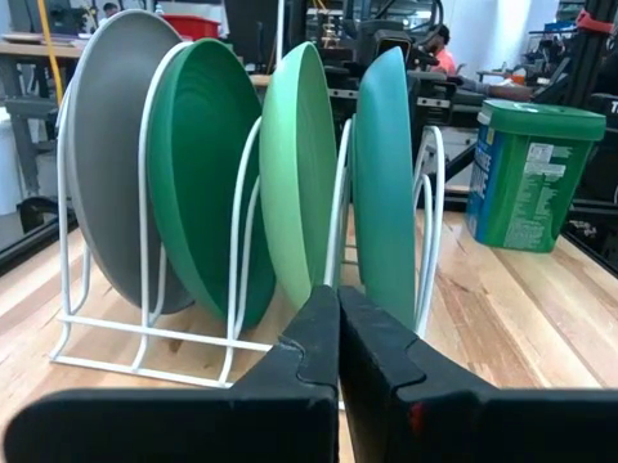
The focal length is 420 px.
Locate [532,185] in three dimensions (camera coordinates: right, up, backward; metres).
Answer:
(0.300, 0.061, -0.564)

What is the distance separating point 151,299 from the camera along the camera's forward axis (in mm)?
335

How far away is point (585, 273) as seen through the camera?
0.545 meters

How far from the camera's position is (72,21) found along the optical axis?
3417 mm

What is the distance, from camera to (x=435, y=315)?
43.6cm

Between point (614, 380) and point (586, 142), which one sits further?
point (586, 142)

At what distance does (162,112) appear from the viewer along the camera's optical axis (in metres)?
0.281

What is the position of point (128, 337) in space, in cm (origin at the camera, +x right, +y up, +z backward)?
(-16.3, -9.6, -37.0)

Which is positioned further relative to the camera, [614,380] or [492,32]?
[492,32]

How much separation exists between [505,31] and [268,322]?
5.354m

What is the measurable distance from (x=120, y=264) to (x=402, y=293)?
0.209 meters

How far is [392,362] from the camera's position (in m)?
0.066

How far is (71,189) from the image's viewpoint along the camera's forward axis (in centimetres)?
27.7

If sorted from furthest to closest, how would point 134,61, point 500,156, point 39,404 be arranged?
point 500,156
point 134,61
point 39,404

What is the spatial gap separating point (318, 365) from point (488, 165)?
23.37 inches

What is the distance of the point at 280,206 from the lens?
276 mm

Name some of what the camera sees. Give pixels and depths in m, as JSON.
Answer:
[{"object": "grey plate", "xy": [112, 153], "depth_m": 0.313}]

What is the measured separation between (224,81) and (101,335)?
260 mm
